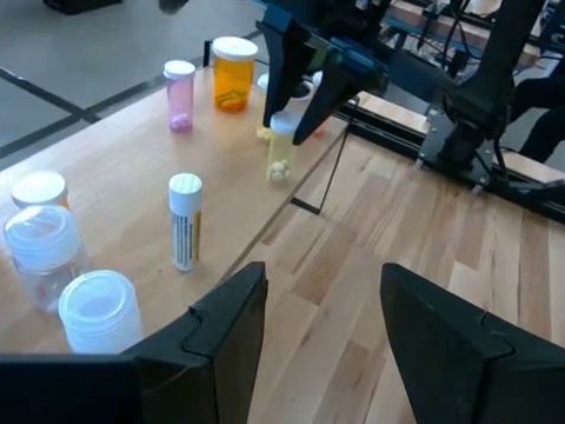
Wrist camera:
From where this photo was taken, how far away is the small yellow bottle at (x=283, y=153), in centimeters? Just the number. Answer: 36.5
Find the depth of the shelf at (x=128, y=177). I need it in centimeters. Just the number. Answer: 32.0
Between pixel (x=347, y=297) and pixel (x=107, y=38), how far is it, in centimeters? Just the number. Answer: 296.9
Pixel (x=341, y=313) or pixel (x=330, y=179): which one is farther away from the camera? Answer: pixel (x=330, y=179)
Pixel (x=347, y=297) or pixel (x=345, y=404), which one's closer? Answer: pixel (x=345, y=404)
Which lies at the greater depth: pixel (x=135, y=31) or pixel (x=205, y=79)? Answer: pixel (x=135, y=31)
Depth estimate for pixel (x=107, y=38), please. I need it in centimeters. Just the number. Answer: 275.0
how far is it the small yellow bottle at (x=283, y=153) to the shelf at (x=128, y=177)
I need it in centimeters. Just the number. Answer: 13.8
